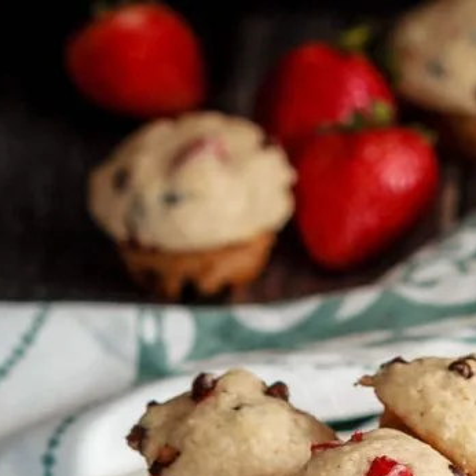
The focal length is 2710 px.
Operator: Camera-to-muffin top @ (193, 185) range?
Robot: 71.8 cm
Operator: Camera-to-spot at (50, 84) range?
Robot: 84.8 cm
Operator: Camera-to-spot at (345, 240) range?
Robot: 76.1 cm
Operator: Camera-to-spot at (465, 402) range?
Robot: 51.8 cm
